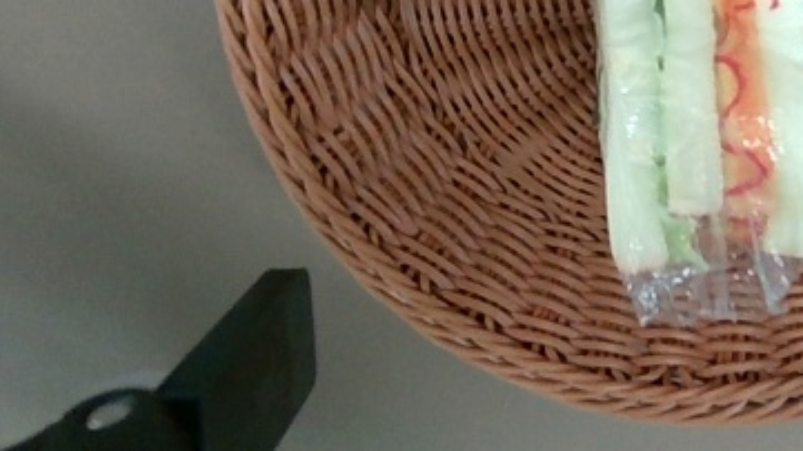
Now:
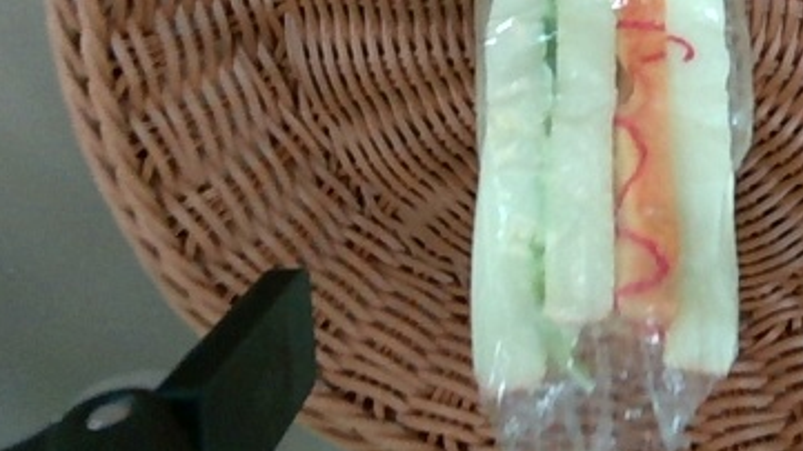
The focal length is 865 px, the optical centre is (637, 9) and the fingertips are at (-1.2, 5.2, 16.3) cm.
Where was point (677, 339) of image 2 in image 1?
[776, 229]
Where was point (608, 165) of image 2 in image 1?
[712, 93]
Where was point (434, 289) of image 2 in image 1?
[529, 224]
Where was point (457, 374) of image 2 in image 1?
[552, 294]
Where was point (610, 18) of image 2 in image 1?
out of view
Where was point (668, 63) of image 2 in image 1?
[757, 10]
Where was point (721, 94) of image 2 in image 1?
out of view
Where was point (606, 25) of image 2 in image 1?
out of view
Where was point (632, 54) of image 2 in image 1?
[727, 4]
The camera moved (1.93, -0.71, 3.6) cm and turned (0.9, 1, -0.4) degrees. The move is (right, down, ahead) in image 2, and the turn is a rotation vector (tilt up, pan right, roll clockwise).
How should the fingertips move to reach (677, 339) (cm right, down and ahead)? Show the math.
Same point in image 1: (776, 229)
Lens distortion: small
With the camera's turn undone = (776, 229) rotated by (-0.9, -1, 0.4) degrees = (760, 244)
Disparity in y = 244 - 339 = -95 px
Pixels from centre = 244 - 9 = 235 px
Depth = (focal length * move down - pixels from centre * move ahead) / disparity = (865 * (-0.71) - 235 * 3.6) / (-95) = (-614.15 - 846) / (-95) = -1460.15 / (-95) = 15.4 cm
Right of the camera = (x - centre x) * depth / focal length = (677 - 637) * 15.4 / 865 = 0.7 cm
Down from the camera = (y - centre y) * depth / focal length = (339 - 9) * 15.4 / 865 = 5.9 cm
From the fingertips = (right, down, depth) - fingertips = (0.7, 5.9, 15.4) - (-1.2, 5.2, 16.3) = (1.9, 0.7, -0.9) cm
Between the fingers? yes
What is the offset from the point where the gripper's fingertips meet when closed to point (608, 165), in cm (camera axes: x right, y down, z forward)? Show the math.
Same point in image 1: (712, 93)
Lens distortion: small
With the camera's turn undone = (712, 93) rotated by (-0.9, -1, 0.4) degrees = (696, 107)
Disparity in x = 696 - 608 = 88 px
Pixels from centre = 696 - 637 = 59 px
Depth = (focal length * move right - pixels from centre * move ahead) / disparity = (865 * 1.93 - 59 * 3.6) / 88 = (1669.45 - 212.4) / 88 = 1457.05 / 88 = 16.6 cm
Right of the camera = (x - centre x) * depth / focal length = (608 - 637) * 16.6 / 865 = -0.6 cm
Down from the camera = (y - centre y) * depth / focal length = (165 - 9) * 16.6 / 865 = 3.0 cm
From the fingertips = (right, down, depth) - fingertips = (-0.6, 3.0, 16.6) - (-1.2, 5.2, 16.3) = (0.6, -2.2, 0.3) cm
Between the fingers? no
